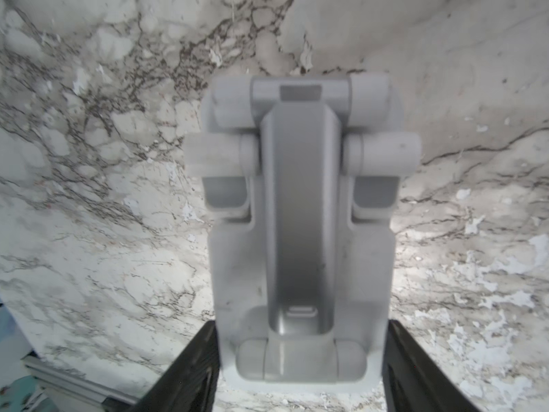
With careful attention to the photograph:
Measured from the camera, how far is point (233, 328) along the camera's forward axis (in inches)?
3.15

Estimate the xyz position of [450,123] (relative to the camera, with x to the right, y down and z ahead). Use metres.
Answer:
(0.088, -0.038, 0.107)

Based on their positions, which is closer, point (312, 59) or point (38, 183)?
point (312, 59)

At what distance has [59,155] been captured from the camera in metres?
0.225

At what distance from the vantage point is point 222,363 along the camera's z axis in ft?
0.282

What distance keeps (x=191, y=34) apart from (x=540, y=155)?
19.2cm

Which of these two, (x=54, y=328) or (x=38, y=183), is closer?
(x=38, y=183)

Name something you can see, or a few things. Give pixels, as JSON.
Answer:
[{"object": "phone stand", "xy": [300, 220]}]

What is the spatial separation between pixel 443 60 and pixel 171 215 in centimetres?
20.5

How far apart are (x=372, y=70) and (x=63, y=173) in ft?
0.899

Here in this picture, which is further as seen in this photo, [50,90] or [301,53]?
[50,90]

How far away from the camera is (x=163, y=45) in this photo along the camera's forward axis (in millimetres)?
149

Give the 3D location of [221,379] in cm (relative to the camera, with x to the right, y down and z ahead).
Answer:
(-6.0, 18.6, 27.3)

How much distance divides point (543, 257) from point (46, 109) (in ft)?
1.182

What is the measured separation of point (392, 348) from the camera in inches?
3.25

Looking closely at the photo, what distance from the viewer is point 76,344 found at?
382 millimetres

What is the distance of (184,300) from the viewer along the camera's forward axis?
24.0 centimetres

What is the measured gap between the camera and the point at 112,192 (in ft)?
0.716
